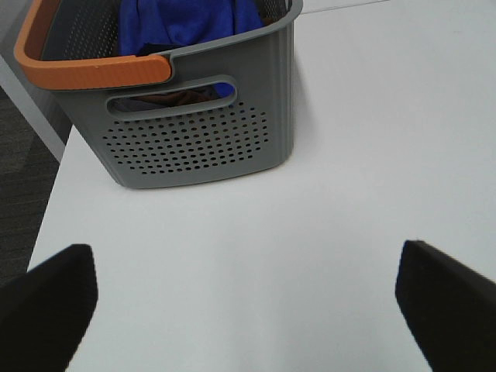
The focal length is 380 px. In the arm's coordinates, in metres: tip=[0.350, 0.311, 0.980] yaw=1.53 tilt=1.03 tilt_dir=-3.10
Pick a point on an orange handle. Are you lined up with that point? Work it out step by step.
Orange handle: at (94, 71)
Going straight down, the gripper lands: below the picture
Gap right in the picture ≈ -0.133 m
Gap up in the picture ≈ 0.207 m
Picture right, in the arm's axes = (cos(yaw), sin(yaw)) = (cos(1.53), sin(1.53)) = (0.041, 0.999)
Picture up, in the arm's axes = (-sin(yaw), cos(yaw)) = (-0.999, 0.041)
Move = gap right × picture right + gap up × picture up = -0.133 × (0.041, 0.999) + 0.207 × (-0.999, 0.041) = (-0.212, -0.124) m
Goal = tip + move = (0.350, 0.311) + (-0.212, -0.124) = (0.138, 0.187) m
Distance to move = √((-0.212)² + (-0.124)²) = 0.246 m
Lined up (within 0.02 m)? 0.246 ≥ 0.02, so no
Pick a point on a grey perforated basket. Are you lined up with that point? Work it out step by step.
Grey perforated basket: at (202, 148)
Going straight down, the gripper lands: below the picture
Gap right in the picture ≈ -0.067 m
Gap up in the picture ≈ 0.218 m
Picture right, in the arm's axes = (cos(yaw), sin(yaw)) = (cos(1.53), sin(1.53)) = (0.041, 0.999)
Picture up, in the arm's axes = (-sin(yaw), cos(yaw)) = (-0.999, 0.041)
Move = gap right × picture right + gap up × picture up = -0.067 × (0.041, 0.999) + 0.218 × (-0.999, 0.041) = (-0.221, -0.058) m
Goal = tip + move = (0.350, 0.311) + (-0.221, -0.058) = (0.129, 0.253) m
Distance to move = √((-0.221)² + (-0.058)²) = 0.228 m
Lined up (within 0.02 m)? 0.228 ≥ 0.02, so no
